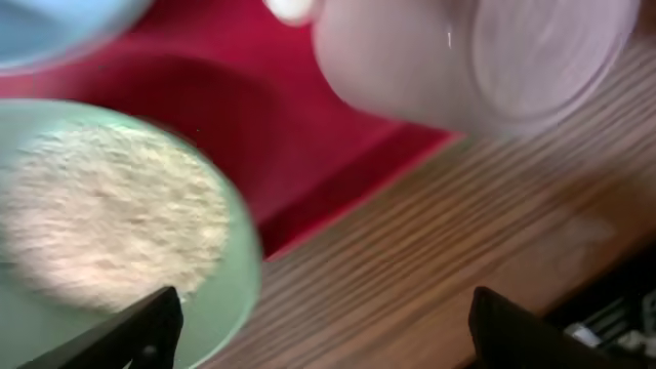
<question>Which side border of the image, right or left, has less space between it and the mint green bowl at 103,237?</question>
<answer>left</answer>
<question>To set a cup down right next to the mint green bowl at 103,237, which side of the image should it go on, right or left?</question>
<answer>left</answer>
